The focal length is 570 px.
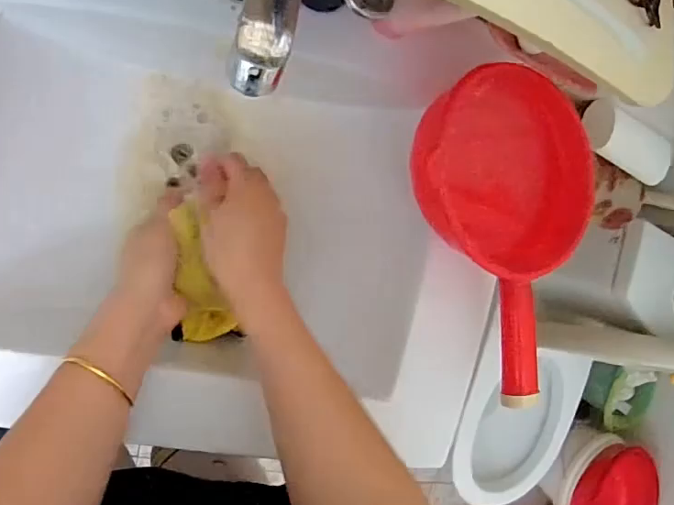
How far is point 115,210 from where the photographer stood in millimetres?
538

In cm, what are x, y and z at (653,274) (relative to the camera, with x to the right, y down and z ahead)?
(54.6, 1.0, 85.2)

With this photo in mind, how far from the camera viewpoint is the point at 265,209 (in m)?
0.433

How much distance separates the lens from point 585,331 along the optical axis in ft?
3.741

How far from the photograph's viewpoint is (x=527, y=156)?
0.430 m

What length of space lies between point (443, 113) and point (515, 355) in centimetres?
20.5

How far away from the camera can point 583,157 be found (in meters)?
0.457

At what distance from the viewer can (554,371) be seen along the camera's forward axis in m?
1.208

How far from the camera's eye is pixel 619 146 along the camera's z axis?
0.623m

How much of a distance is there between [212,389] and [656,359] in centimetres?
121.5

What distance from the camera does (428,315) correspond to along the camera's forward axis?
521mm

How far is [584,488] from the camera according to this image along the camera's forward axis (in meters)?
1.414

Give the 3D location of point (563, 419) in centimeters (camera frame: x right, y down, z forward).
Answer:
(55.4, 35.6, 122.1)

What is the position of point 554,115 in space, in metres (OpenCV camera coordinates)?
(0.186, -0.117, 0.440)
